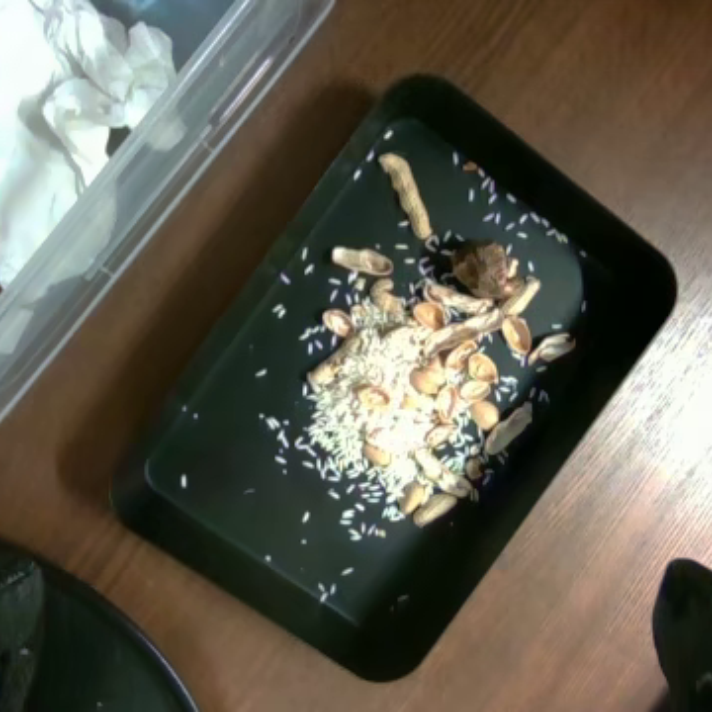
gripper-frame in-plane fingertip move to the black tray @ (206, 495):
7.8cm left; 14.8cm down
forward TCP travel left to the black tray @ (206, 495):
21.9cm
